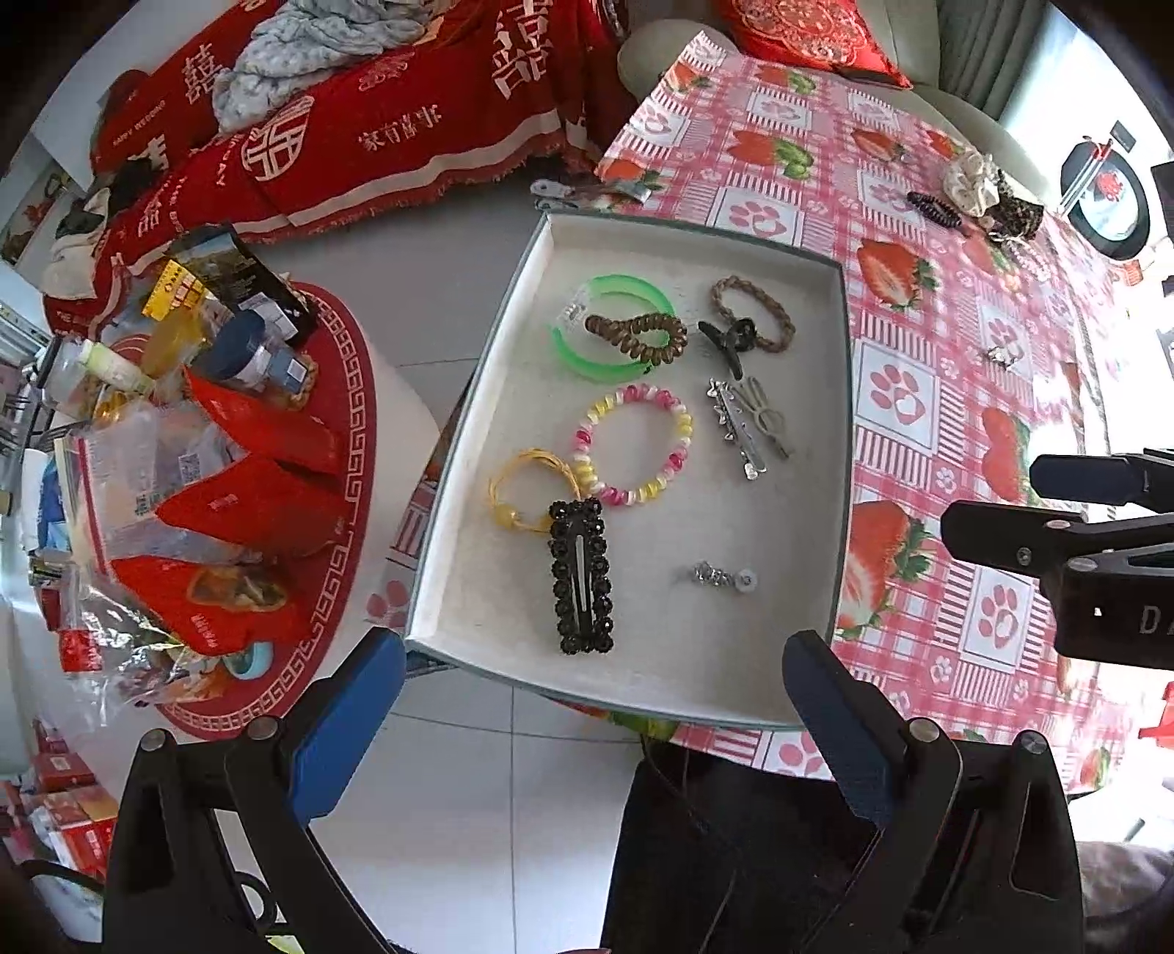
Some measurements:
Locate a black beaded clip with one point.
x=579, y=577
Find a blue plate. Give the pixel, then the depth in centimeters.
No blue plate in view, so I can't say.
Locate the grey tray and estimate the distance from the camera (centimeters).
x=839, y=439, 22.8 cm
